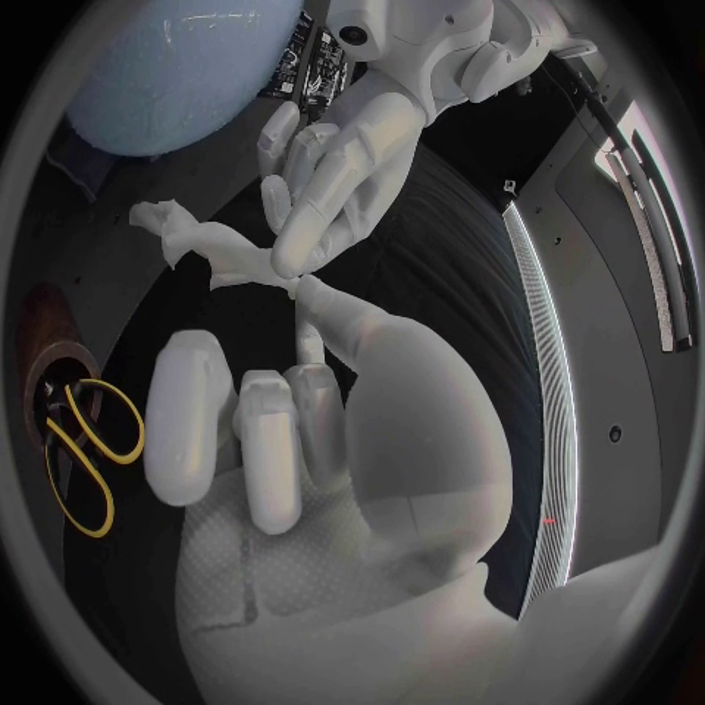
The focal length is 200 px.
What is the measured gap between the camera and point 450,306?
2.805ft

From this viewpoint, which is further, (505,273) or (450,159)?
(450,159)

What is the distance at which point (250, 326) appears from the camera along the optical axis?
502mm

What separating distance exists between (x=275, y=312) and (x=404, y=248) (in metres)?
0.64

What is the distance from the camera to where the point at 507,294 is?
1191 mm

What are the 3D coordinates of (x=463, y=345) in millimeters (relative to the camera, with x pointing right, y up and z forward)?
(530, 25, 811)

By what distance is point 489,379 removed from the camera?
0.82 m

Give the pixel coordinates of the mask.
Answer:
(199,243)

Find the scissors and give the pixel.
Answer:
[81,448]

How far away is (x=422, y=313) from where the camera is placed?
2.512ft

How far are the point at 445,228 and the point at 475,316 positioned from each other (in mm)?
530

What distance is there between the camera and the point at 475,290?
1.00 meters

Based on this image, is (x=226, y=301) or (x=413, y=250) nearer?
(x=226, y=301)

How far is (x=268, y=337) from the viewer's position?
0.51 m

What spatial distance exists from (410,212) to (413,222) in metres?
0.08

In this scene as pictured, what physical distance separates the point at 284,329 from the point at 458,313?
798 mm

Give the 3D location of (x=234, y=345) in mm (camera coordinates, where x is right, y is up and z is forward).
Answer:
(-297, 14, 471)

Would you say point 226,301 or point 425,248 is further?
point 425,248

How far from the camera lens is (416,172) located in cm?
126.7
